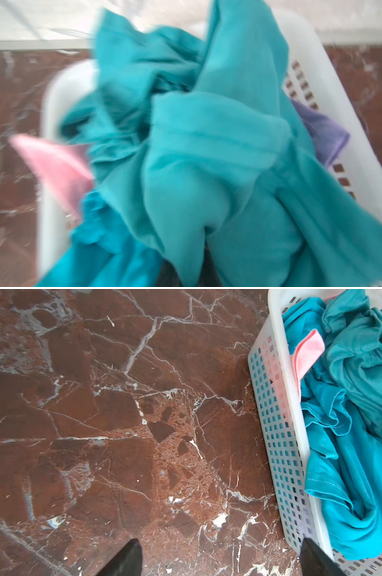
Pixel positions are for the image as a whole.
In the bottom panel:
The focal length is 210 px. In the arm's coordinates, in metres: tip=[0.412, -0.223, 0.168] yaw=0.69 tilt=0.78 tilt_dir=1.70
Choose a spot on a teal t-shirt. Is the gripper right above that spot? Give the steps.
Teal t-shirt: pixel (365, 377)
Going straight down, the gripper lands at: (152, 504)
Error right in the picture ≈ 0.185 m
Error up in the picture ≈ 0.124 m
Picture right, in the arm's axes = (cos(yaw), sin(yaw)) = (cos(0.69), sin(0.69)) = (0.771, 0.637)
Picture up, in the arm's axes = (-sin(yaw), cos(yaw)) = (-0.637, 0.771)
Move = error right × picture right + error up × picture up = 0.185 × (0.771, 0.637) + 0.124 × (-0.637, 0.771) = (0.064, 0.213) m
New position = tip + move = (0.412, -0.223) + (0.064, 0.213) = (0.476, -0.010) m
Length of the move = √(0.064² + 0.213²) = 0.222 m
Lined up (within 0.02 m)? 0.222 ≥ 0.02, so no
